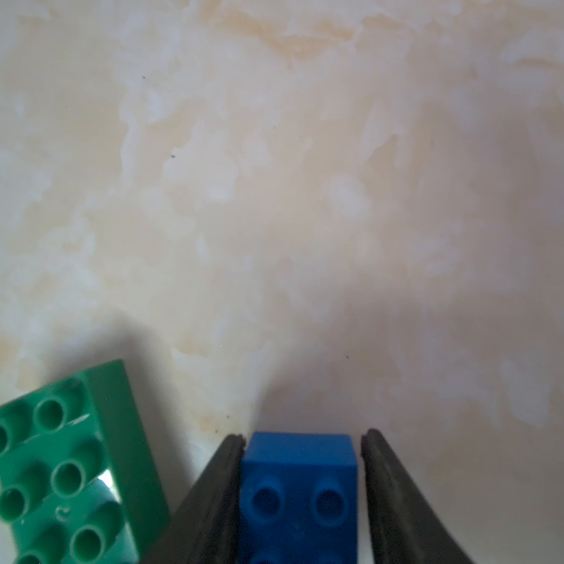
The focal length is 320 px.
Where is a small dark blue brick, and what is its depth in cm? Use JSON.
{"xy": [298, 483], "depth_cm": 7.9}
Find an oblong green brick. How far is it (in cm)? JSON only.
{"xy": [67, 469], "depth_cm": 8.7}
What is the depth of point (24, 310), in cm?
11.3
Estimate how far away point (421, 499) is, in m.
0.068
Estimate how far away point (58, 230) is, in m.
0.116
